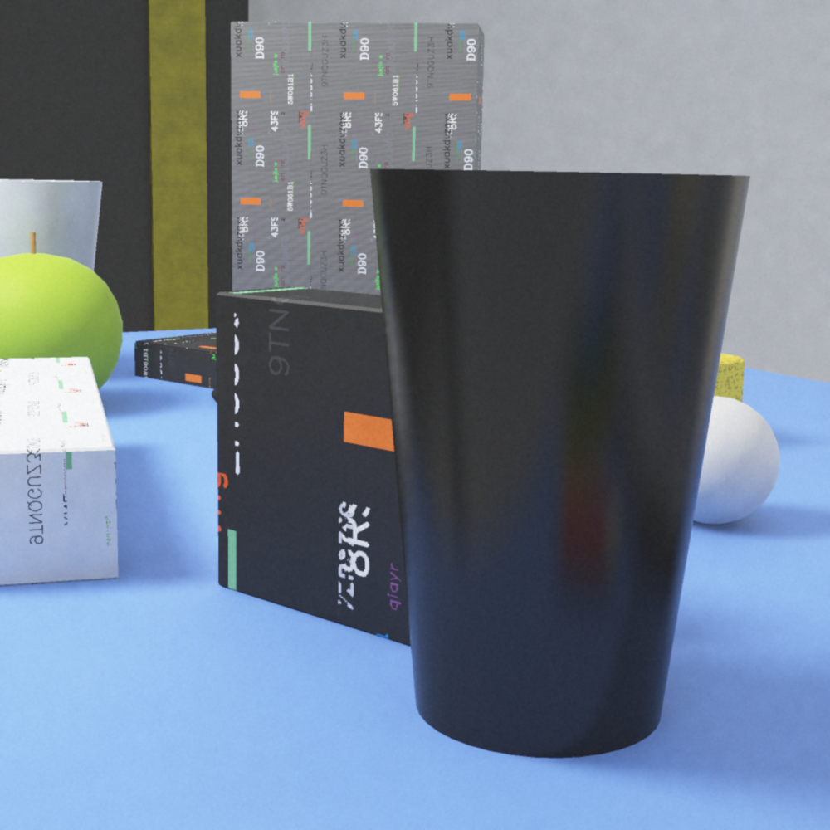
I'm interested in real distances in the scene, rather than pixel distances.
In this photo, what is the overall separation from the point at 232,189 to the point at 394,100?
0.407 ft

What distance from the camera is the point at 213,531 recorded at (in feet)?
1.373

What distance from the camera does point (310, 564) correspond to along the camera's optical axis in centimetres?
33.7

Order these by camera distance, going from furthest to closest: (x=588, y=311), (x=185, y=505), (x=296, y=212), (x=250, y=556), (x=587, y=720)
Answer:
(x=296, y=212)
(x=185, y=505)
(x=250, y=556)
(x=587, y=720)
(x=588, y=311)

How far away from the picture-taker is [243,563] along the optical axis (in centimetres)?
35.4

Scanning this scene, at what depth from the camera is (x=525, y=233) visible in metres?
0.232

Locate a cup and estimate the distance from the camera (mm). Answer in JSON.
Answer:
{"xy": [549, 437], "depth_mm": 241}

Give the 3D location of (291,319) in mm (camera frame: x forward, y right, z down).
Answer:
(331, -31, -24)

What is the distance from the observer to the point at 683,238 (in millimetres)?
237

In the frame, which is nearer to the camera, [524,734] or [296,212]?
[524,734]

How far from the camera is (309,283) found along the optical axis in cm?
88.3

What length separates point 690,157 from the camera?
307.2 cm

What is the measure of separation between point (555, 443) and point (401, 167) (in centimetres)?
64.4

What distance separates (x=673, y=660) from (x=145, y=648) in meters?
0.127

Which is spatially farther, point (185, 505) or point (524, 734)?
point (185, 505)

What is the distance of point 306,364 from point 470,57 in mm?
563

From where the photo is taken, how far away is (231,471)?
1.158 feet

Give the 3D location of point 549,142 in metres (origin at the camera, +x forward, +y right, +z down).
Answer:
(3.299, 0.341, -0.690)
